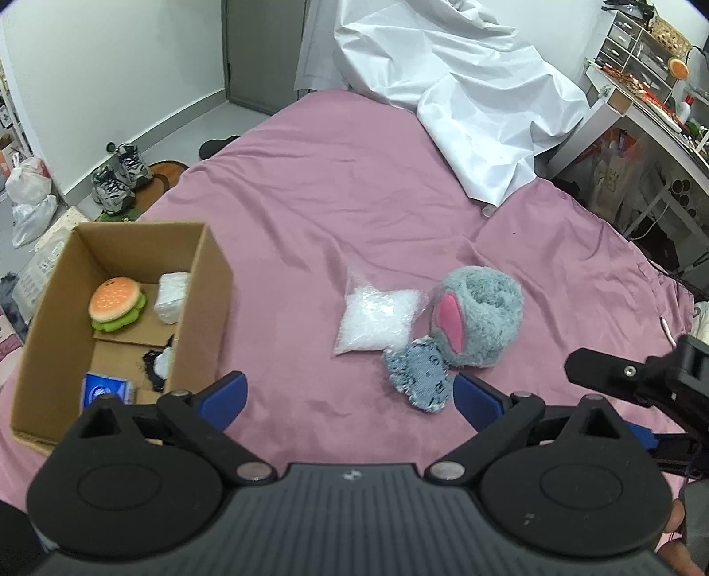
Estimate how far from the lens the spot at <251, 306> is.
~30.8 centimetres
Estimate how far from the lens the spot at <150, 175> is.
~96.9 centimetres
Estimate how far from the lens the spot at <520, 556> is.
~3.5 centimetres
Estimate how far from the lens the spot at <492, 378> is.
~28.7 centimetres
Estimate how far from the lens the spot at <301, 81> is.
~69.5 centimetres
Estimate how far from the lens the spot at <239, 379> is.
~12.2 centimetres
